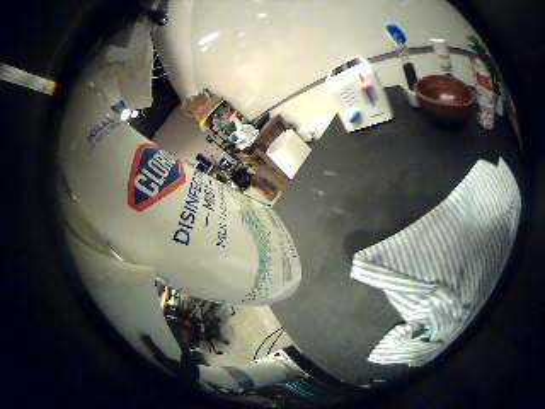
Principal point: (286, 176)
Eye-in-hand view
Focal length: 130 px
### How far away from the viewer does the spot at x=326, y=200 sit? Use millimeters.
325 mm

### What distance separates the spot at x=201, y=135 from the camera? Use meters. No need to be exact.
4.76 m

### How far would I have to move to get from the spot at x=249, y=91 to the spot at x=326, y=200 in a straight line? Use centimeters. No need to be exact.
135 cm

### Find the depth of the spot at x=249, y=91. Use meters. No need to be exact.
1.17 m

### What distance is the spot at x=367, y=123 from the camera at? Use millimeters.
359 mm

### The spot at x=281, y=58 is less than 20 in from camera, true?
No

